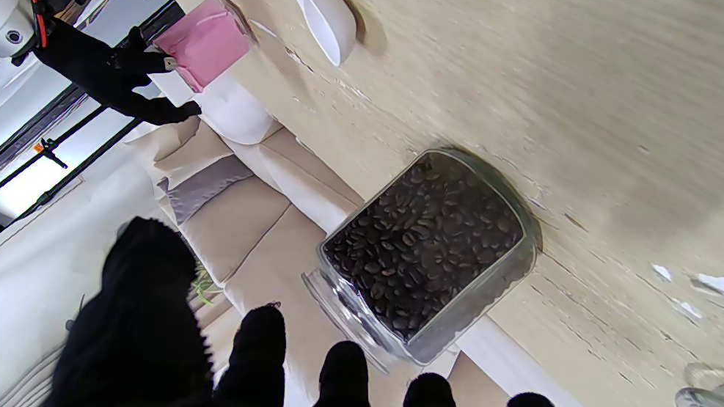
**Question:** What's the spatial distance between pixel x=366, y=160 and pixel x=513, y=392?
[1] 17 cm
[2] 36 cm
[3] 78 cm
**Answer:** 2

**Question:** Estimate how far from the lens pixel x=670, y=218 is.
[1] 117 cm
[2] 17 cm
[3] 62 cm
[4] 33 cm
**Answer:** 2

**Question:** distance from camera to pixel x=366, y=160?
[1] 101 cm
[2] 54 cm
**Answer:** 2

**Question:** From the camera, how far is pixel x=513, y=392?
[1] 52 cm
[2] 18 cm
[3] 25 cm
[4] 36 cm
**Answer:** 1

